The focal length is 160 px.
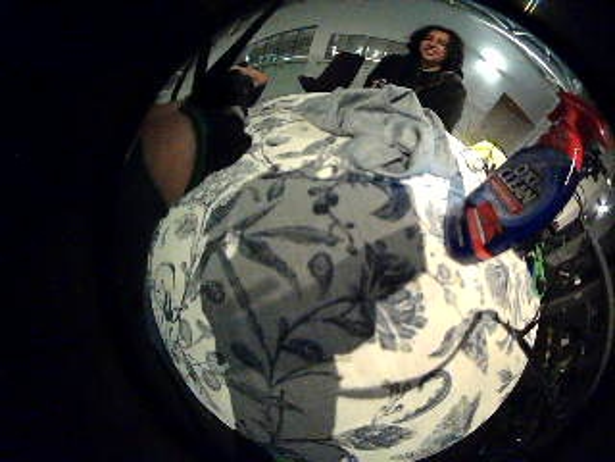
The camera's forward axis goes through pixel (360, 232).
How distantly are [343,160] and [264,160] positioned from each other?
98 millimetres

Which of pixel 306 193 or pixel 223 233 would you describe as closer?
pixel 223 233

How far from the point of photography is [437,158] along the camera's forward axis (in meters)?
0.239

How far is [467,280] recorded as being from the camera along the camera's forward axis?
5.88 inches

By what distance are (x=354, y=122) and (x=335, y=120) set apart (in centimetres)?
3.3

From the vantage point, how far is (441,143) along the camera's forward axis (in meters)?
0.243

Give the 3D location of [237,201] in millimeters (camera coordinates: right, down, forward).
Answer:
(-119, -30, 119)

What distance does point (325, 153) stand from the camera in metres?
0.184

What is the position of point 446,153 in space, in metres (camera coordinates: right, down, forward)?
(0.163, -0.150, 0.244)

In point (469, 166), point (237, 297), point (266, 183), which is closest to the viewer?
point (237, 297)

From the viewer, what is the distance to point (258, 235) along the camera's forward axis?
11.2 cm

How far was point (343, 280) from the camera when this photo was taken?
0.390ft

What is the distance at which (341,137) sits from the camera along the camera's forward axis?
207 mm

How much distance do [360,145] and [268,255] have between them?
0.573 ft

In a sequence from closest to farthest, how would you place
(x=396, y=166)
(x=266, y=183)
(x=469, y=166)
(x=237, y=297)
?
(x=237, y=297) → (x=266, y=183) → (x=396, y=166) → (x=469, y=166)

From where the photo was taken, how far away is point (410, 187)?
0.198 meters

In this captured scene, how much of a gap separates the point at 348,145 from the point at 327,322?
20.6 centimetres

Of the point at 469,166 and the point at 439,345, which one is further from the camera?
the point at 469,166

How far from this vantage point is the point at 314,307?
0.102 metres

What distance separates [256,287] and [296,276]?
3.2 cm

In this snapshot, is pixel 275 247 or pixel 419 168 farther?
pixel 419 168

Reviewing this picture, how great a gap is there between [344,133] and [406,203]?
0.140 meters

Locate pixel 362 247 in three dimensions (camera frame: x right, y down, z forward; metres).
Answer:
(0.001, 0.013, 0.138)
